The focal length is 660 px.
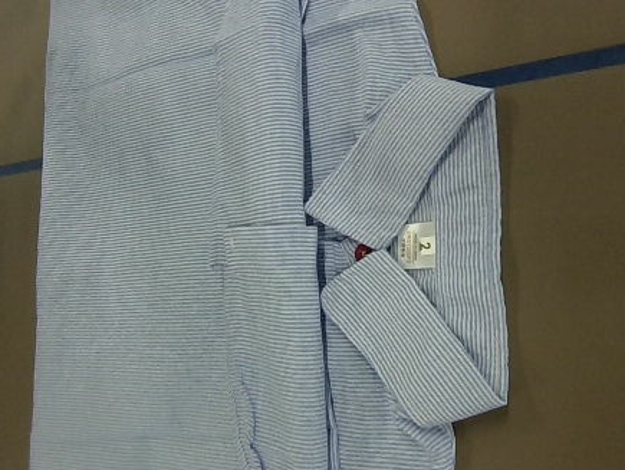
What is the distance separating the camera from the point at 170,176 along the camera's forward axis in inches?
18.45

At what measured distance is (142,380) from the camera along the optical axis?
46.8 cm

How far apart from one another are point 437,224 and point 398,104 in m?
0.072

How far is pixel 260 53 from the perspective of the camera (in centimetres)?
43.2

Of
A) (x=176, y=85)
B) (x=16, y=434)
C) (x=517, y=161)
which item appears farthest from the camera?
(x=16, y=434)

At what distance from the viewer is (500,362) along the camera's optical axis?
13.07 inches

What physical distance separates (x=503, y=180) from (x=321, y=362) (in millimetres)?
144

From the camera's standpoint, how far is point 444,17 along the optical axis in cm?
37.1

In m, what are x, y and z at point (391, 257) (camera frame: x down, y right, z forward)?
(0.013, 0.044, 0.365)

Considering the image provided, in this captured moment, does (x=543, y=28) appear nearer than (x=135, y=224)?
Yes

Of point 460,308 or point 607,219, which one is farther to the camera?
point 460,308

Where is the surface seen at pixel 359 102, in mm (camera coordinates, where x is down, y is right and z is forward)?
(-78, 28, 391)

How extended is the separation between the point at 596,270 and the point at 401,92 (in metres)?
0.142

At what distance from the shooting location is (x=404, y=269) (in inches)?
14.30

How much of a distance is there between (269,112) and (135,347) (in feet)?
0.628

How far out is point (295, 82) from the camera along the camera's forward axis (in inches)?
16.40

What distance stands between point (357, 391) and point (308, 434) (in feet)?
0.132

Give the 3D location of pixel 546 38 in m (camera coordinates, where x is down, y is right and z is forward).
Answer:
(-0.101, 0.121, 0.338)

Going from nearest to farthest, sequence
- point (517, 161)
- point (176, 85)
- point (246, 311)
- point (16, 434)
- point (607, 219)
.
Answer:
point (607, 219)
point (517, 161)
point (246, 311)
point (176, 85)
point (16, 434)

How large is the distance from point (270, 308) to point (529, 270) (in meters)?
0.154

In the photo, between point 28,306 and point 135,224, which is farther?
point 28,306

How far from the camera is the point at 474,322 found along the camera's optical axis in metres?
0.337

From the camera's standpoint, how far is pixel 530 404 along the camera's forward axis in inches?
12.91
